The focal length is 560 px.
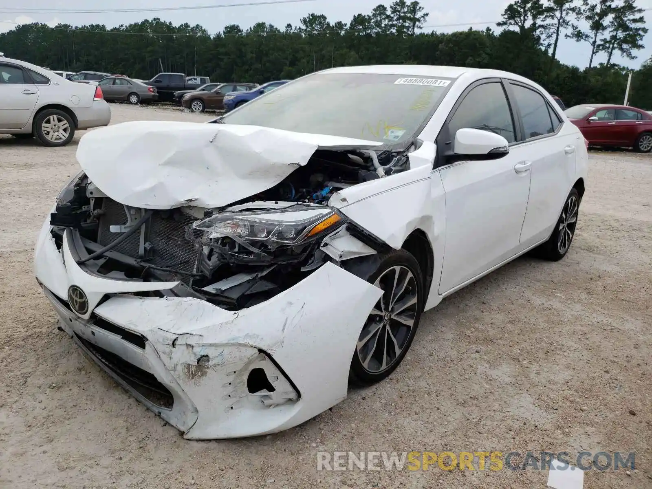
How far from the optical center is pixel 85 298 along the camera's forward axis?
254 cm

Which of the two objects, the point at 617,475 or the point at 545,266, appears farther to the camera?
the point at 545,266

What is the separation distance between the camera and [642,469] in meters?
2.52

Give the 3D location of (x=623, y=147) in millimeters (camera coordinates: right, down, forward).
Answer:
(9252, -3021, 17375)

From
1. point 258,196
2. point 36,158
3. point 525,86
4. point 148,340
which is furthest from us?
point 36,158

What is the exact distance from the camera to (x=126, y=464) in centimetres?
234

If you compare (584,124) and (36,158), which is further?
(584,124)

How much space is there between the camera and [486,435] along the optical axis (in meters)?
2.68

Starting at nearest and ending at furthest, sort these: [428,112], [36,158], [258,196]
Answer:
1. [258,196]
2. [428,112]
3. [36,158]

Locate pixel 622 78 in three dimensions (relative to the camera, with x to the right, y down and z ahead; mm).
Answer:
(22669, -12649, 42688)

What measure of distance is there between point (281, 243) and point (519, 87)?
2.96 meters

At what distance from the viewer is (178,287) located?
243 centimetres

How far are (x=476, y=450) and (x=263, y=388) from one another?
1.03 meters

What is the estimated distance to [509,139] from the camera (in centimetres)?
402

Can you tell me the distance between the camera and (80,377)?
294 cm

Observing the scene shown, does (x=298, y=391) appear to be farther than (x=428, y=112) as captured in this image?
No

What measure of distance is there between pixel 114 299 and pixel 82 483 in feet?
2.49

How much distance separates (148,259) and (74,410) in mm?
793

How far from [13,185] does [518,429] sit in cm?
694

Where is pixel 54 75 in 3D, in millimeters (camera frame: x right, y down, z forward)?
(-5022, -3131, 10336)

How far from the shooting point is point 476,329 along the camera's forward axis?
12.4 ft

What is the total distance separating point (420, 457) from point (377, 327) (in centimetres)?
65

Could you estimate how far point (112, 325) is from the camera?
2.48 meters
